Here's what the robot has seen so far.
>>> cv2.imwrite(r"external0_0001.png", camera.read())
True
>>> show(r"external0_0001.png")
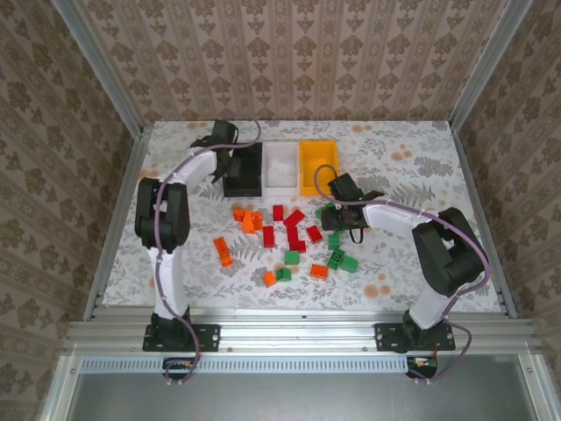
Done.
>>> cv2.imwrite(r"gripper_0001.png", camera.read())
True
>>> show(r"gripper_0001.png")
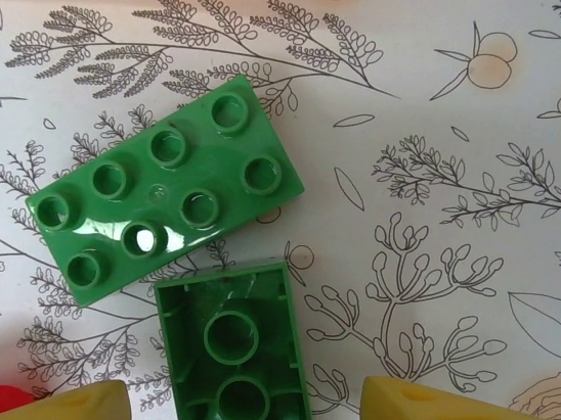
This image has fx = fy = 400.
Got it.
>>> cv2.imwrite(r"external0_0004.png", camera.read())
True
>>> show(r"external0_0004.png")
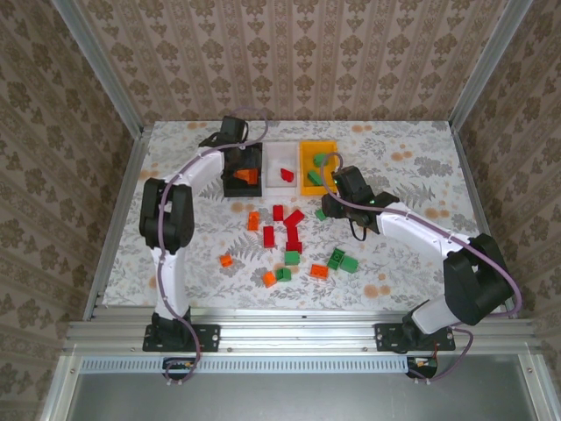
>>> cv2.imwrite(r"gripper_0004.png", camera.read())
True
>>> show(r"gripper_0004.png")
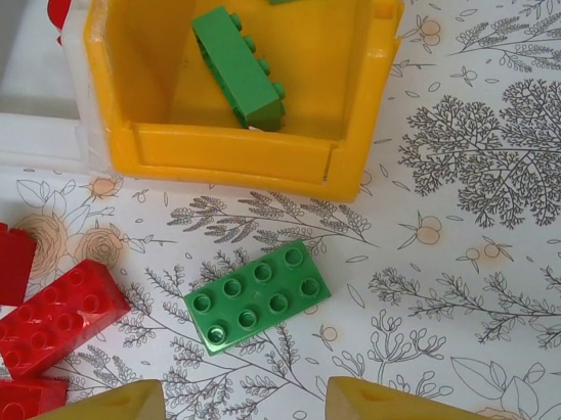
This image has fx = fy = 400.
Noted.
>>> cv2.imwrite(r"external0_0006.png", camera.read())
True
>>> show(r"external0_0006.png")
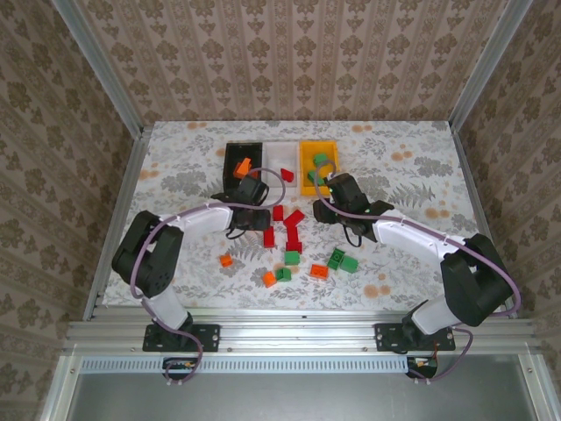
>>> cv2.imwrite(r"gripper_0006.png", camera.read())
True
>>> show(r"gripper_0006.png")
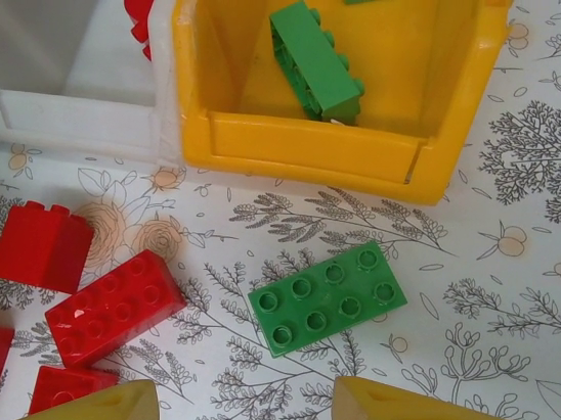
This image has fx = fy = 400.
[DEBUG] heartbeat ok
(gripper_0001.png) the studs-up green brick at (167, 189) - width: 31 millimeters
